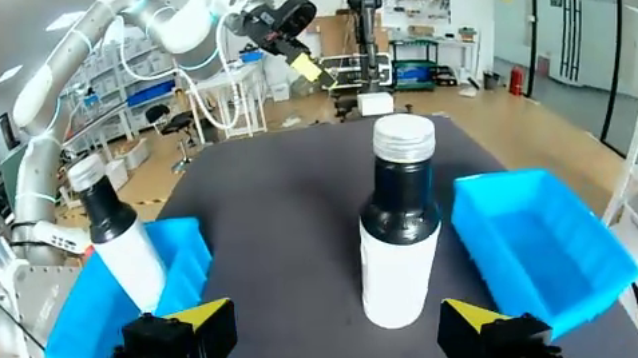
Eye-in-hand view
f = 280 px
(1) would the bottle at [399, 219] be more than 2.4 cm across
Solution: Yes.
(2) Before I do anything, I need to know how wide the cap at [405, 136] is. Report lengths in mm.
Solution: 39 mm.
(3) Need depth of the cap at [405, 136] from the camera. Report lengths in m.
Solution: 0.163 m.
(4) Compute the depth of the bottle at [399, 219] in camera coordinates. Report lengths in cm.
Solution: 19.1 cm.
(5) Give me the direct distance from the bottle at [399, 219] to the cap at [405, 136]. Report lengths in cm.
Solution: 5.8 cm.
